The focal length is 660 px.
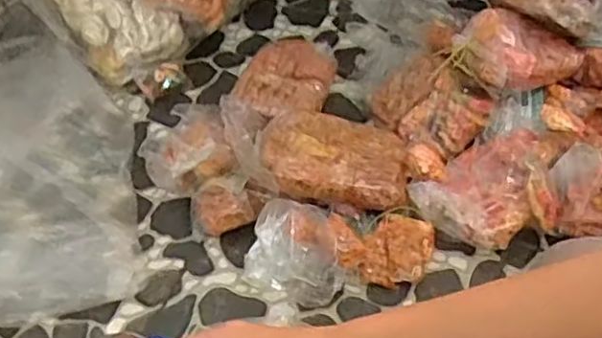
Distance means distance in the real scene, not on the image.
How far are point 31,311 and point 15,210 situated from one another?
156 mm

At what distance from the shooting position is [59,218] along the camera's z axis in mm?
908

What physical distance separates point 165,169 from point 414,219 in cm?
32.2

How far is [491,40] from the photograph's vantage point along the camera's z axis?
821 millimetres

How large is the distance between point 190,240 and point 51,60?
14.52 inches

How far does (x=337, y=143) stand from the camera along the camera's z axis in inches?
35.58

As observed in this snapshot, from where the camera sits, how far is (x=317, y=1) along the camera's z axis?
1.177 metres

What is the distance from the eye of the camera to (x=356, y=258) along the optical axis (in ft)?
2.654

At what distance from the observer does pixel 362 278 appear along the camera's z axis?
2.712 feet

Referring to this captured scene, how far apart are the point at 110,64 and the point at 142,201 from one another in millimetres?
249

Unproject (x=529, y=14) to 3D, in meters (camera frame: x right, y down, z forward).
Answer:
(0.321, -0.214, 0.906)

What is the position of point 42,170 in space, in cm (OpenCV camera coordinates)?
(-34.6, 0.8, 96.6)

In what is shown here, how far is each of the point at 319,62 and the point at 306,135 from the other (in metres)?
0.183

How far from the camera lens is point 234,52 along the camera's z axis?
1.172m

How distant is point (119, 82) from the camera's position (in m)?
1.112

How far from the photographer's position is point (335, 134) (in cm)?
92.0

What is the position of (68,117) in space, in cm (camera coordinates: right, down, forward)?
(-32.2, -6.8, 100.4)

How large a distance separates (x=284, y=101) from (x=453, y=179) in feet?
1.006
